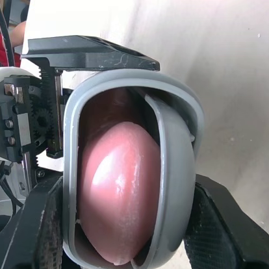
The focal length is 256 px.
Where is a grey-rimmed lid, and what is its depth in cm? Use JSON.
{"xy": [174, 137], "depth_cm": 6.4}
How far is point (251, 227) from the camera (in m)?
0.063
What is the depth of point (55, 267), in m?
0.068
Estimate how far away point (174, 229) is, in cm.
6.7
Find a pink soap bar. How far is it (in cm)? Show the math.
Position in the image: (116, 188)
Opposite edges: (110, 262), (127, 121)
Apparent size = sqrt((127 - 110)**2 + (262 - 121)**2) = 142 px
Actual size ~ 4.2 cm
Depth = focal length * actual size / apparent size = 256 * 4.2 / 142 = 7.6 cm
